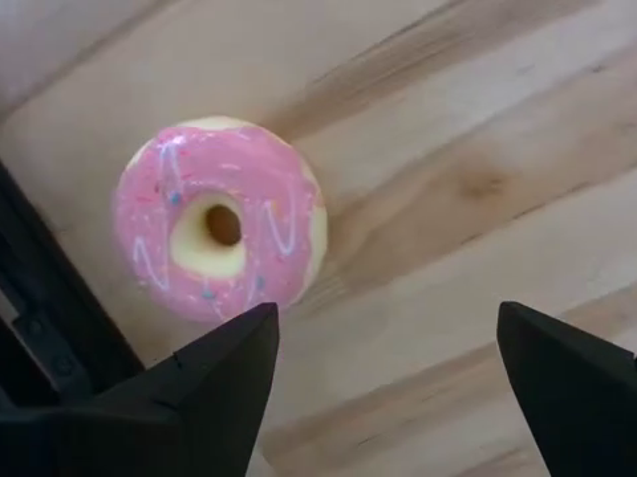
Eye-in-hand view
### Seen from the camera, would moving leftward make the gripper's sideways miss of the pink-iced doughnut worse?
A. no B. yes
A.

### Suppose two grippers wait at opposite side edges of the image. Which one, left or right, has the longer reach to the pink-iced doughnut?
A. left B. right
B.

